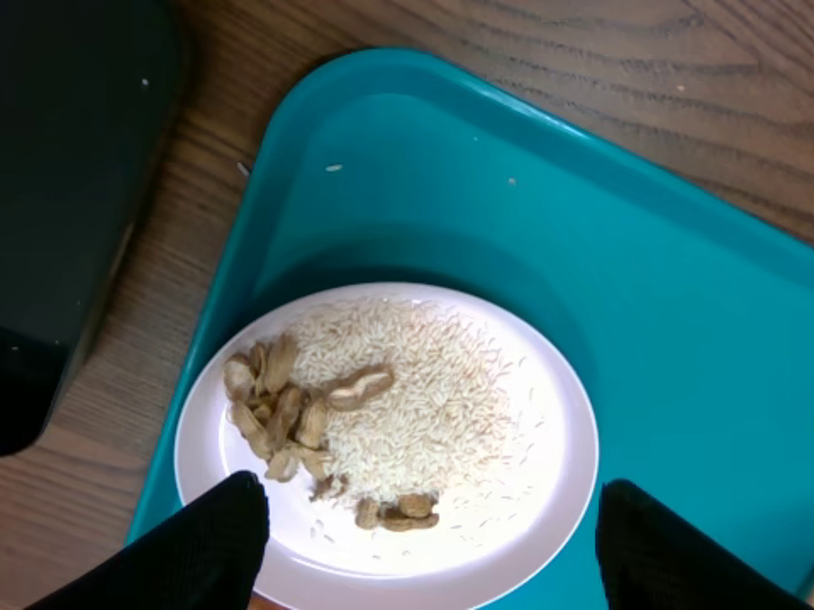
Would the teal tray at (769, 370) be cut away before the middle if you cropped the photo bit by bit from its left side?
No
Which side, left or right, should the arm veer to deliberately nudge the teal tray at (769, 370)?
Right
